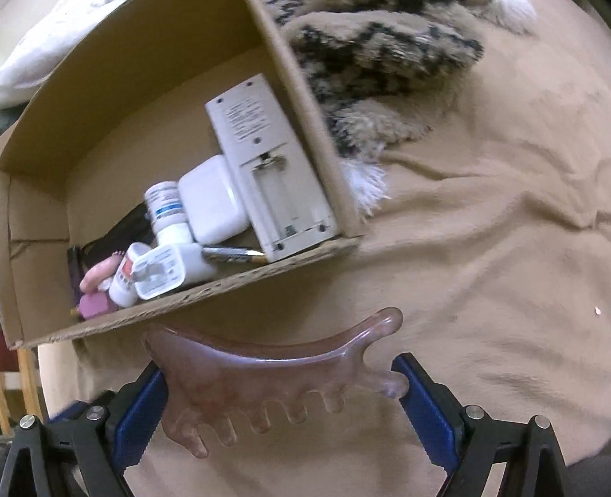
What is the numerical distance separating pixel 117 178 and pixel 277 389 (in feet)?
0.745

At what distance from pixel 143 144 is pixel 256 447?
0.249 meters

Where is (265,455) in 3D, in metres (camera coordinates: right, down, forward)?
(-0.023, 0.125, 0.130)

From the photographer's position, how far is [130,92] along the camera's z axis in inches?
6.63

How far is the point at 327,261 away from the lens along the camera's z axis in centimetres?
15.2

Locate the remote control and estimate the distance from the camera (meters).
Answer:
(270, 172), 0.154 meters

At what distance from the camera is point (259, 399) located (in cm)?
9.4

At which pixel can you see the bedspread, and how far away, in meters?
(488, 283), 0.125 meters

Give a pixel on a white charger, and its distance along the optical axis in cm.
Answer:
(210, 201), 16.0 cm

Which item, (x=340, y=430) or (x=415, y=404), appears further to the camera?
(x=340, y=430)

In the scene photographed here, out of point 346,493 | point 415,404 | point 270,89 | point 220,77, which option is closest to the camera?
point 415,404

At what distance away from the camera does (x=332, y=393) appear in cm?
9.6

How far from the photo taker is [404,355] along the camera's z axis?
0.104 metres

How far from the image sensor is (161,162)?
190 millimetres

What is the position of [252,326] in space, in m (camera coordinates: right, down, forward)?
(-0.031, 0.046, 0.155)

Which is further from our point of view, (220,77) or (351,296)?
(220,77)

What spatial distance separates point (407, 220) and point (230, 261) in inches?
4.27

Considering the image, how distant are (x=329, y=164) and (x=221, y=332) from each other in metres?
0.132

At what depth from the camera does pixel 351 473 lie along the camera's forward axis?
0.376ft

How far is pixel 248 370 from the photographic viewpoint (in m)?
0.091

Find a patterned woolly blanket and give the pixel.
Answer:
(377, 60)
